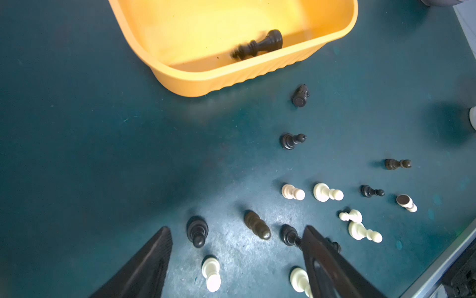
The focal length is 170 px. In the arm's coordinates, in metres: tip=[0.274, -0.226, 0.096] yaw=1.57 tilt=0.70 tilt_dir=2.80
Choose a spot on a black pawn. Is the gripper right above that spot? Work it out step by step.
Black pawn: at (197, 227)
Going straight down, the gripper lands at: (214, 211)
Gap right in the image ≈ -0.018 m
Gap up in the image ≈ -0.010 m
Image right, in the arm's axes = (cos(yaw), sin(yaw)) = (cos(1.57), sin(1.57)) = (0.001, 1.000)
Image up, in the arm's axes = (-sin(yaw), cos(yaw)) = (-1.000, 0.001)
Move = gap right * image right + gap up * image up = -0.018 * (0.001, 1.000) + (-0.010) * (-1.000, 0.001) = (0.010, -0.018) m
Target = tip + move = (0.274, -0.226) + (0.010, -0.018) = (0.284, -0.244) m
Length of the move = sqrt(0.010^2 + (-0.018)^2) = 0.021 m
Lined up (within 0.02 m)? 0.021 >= 0.02, so no
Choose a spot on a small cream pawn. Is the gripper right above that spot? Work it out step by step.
Small cream pawn: at (291, 193)
Going straight down, the gripper lands at: (214, 211)
Gap right in the image ≈ 0.083 m
Gap up in the image ≈ 0.017 m
Image right, in the arm's axes = (cos(yaw), sin(yaw)) = (cos(1.57), sin(1.57)) = (0.001, 1.000)
Image up, in the arm's axes = (-sin(yaw), cos(yaw)) = (-1.000, 0.001)
Move = gap right * image right + gap up * image up = 0.083 * (0.001, 1.000) + 0.017 * (-1.000, 0.001) = (-0.017, 0.083) m
Target = tip + move = (0.274, -0.226) + (-0.017, 0.083) = (0.257, -0.143) m
Length of the move = sqrt((-0.017)^2 + 0.083^2) = 0.085 m
Lined up (within 0.02 m)? 0.085 >= 0.02, so no
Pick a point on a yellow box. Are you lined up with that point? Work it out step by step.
Yellow box: at (182, 35)
Going straight down, the gripper lands at: (214, 211)
Gap right in the image ≈ -0.041 m
Gap up in the image ≈ 0.182 m
Image right, in the arm's axes = (cos(yaw), sin(yaw)) = (cos(1.57), sin(1.57)) = (0.001, 1.000)
Image up, in the arm's axes = (-sin(yaw), cos(yaw)) = (-1.000, 0.001)
Move = gap right * image right + gap up * image up = -0.041 * (0.001, 1.000) + 0.182 * (-1.000, 0.001) = (-0.182, -0.041) m
Target = tip + move = (0.274, -0.226) + (-0.182, -0.041) = (0.092, -0.267) m
Length of the move = sqrt((-0.182)^2 + (-0.041)^2) = 0.187 m
Lined up (within 0.02 m)? 0.187 >= 0.02, so no
